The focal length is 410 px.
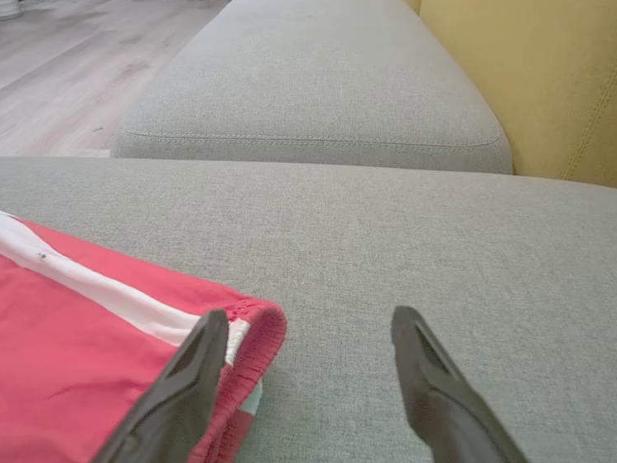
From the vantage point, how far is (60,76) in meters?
1.820

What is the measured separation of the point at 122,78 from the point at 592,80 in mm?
1780

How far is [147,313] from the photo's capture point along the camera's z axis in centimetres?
19.3

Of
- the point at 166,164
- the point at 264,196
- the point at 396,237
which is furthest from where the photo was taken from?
the point at 166,164

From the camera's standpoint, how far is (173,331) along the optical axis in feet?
0.600

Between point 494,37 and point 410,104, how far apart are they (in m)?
0.279

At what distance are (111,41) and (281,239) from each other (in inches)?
97.71

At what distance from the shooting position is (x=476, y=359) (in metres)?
0.206

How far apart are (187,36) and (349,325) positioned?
252.2 centimetres

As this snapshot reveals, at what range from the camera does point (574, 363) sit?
0.208m

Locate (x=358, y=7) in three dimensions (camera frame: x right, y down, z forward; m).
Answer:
(0.122, -0.551, 1.085)

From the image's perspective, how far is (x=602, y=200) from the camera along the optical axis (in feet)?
1.226

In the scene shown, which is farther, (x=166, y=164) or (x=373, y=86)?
(x=373, y=86)

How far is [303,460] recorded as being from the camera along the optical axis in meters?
0.161

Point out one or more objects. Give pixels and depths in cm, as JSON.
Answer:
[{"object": "yellow backrest", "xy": [600, 65], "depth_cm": 46.9}]

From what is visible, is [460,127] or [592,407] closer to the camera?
[592,407]

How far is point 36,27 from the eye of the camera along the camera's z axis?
8.484 ft

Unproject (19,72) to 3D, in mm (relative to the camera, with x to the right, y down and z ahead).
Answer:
(-1286, -706, 1869)
